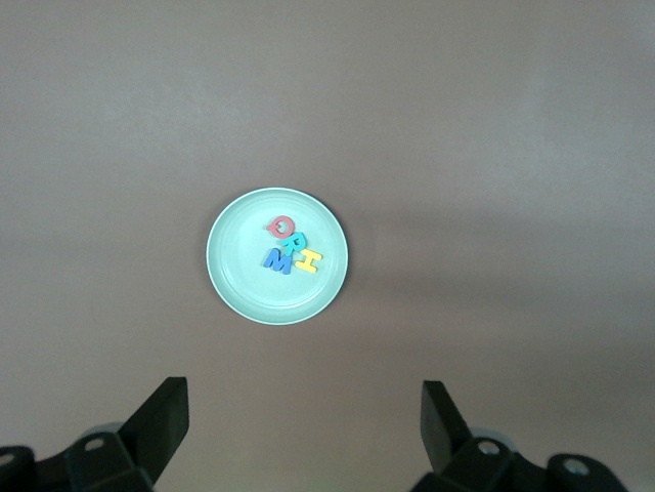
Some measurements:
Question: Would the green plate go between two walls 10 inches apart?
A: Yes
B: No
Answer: A

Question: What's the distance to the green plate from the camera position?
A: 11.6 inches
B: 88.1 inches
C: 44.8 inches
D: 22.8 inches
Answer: D

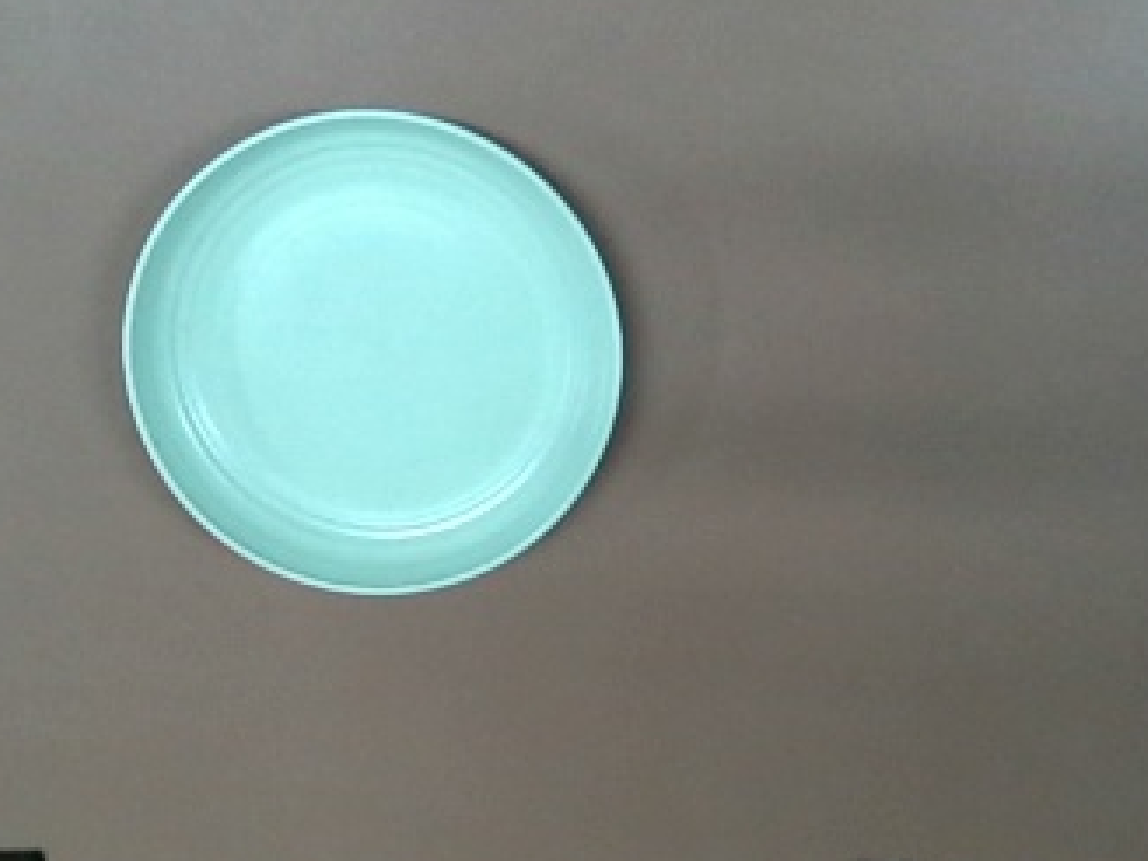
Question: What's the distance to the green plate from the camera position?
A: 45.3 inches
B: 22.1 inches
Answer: B

